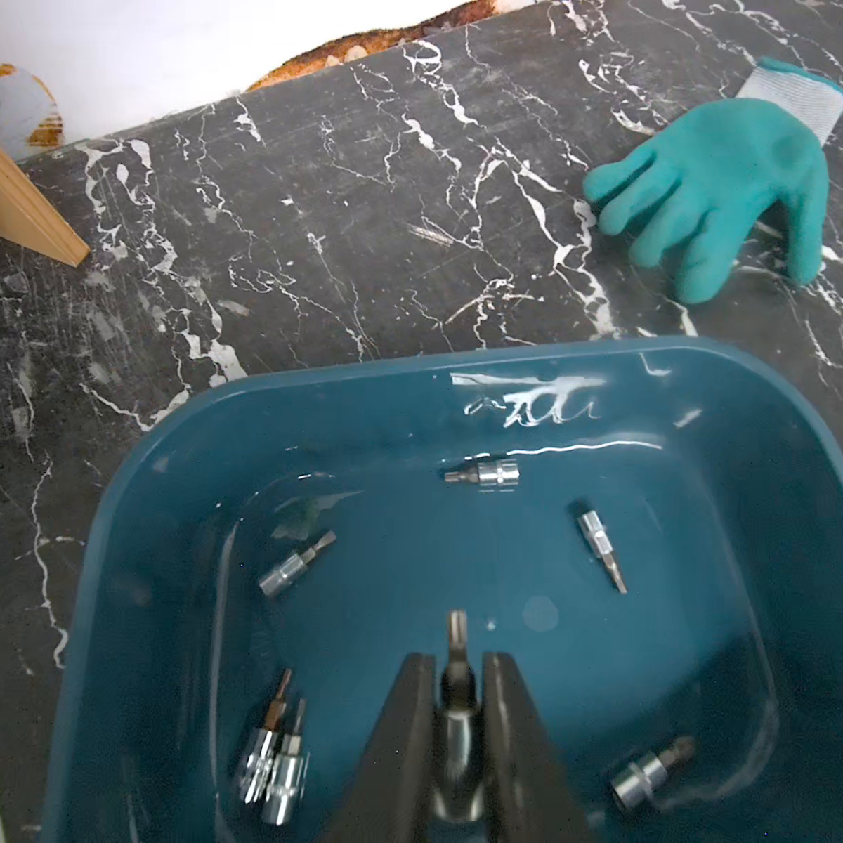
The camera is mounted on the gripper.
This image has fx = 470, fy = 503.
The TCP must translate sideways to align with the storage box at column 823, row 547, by 5 in to the right.
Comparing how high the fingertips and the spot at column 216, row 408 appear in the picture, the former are lower.
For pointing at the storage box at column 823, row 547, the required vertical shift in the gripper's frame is down.
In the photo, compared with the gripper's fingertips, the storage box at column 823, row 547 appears higher.
